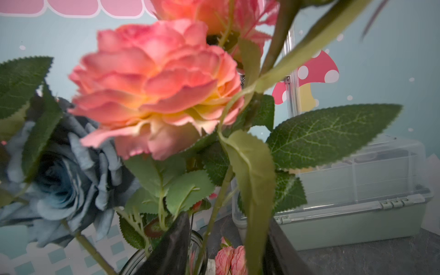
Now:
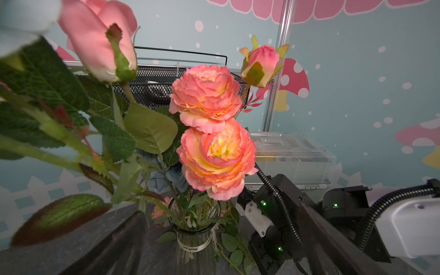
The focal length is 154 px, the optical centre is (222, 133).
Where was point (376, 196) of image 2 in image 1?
moved
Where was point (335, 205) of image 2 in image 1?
moved
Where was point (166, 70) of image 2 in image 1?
hidden
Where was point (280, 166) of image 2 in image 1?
[324, 177]
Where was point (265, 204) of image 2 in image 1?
moved
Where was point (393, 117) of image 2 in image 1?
out of view
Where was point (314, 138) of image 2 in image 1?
hidden
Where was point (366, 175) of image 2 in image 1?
out of view
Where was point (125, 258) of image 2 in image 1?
on the gripper
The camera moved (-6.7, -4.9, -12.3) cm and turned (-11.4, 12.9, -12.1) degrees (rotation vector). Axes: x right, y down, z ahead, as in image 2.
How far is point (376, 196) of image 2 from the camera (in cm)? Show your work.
Same point in image 1: it moved, so can't triangulate
Depth ≈ 19.7 cm
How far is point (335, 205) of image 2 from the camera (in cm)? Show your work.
Same point in image 1: it moved, so can't triangulate
Depth ≈ 23.3 cm
